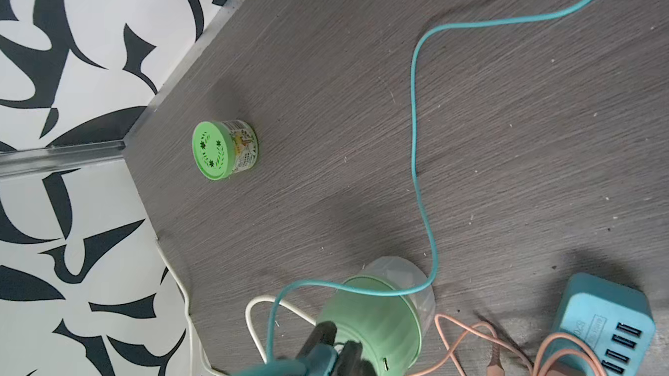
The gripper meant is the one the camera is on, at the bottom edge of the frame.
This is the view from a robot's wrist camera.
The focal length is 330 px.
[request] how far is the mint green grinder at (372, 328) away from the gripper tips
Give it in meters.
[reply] Approximately 0.169 m
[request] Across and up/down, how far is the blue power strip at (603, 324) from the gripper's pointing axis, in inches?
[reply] Right: 7.3 in / down: 3.9 in
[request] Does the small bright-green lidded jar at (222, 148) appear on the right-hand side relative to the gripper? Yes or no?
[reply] No
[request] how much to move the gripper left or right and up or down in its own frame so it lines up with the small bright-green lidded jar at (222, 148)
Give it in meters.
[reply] Left: 0.143 m / down: 0.051 m
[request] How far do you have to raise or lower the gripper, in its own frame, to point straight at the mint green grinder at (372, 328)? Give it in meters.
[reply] Down: 0.117 m
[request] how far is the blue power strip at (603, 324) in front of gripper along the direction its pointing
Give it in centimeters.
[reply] Approximately 10.9 cm
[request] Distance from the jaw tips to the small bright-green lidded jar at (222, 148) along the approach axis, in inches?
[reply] Approximately 12.1 in
